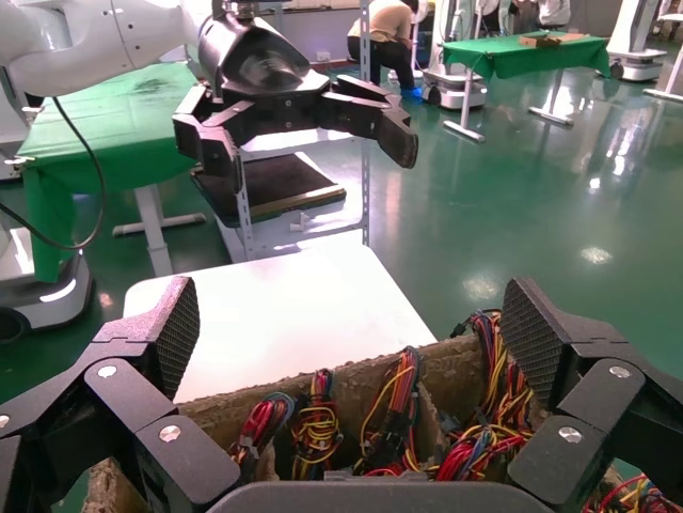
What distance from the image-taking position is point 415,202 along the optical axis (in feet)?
8.555

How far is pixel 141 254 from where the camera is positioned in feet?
7.425

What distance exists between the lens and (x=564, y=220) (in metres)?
2.422

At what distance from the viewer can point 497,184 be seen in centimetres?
278.5

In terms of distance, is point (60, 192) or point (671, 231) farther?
point (671, 231)

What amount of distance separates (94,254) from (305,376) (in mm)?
2179

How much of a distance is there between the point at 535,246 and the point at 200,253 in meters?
1.564

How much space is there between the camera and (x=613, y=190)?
2.691 meters

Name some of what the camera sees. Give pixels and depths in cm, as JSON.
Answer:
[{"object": "carton", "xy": [339, 390], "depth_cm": 45.5}]

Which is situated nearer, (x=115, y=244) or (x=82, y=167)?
(x=82, y=167)

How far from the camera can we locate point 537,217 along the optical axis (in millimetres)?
2453

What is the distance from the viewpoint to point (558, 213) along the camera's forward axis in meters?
2.480

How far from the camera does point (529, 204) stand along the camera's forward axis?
255.8cm

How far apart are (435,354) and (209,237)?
75.75 inches

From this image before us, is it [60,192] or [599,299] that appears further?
[599,299]

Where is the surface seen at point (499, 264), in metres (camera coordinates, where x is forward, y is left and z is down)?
(2.103, -0.700, 0.037)

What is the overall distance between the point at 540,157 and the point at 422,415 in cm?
303.2

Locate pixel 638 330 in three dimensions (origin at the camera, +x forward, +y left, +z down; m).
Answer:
(1.746, -1.087, 0.273)
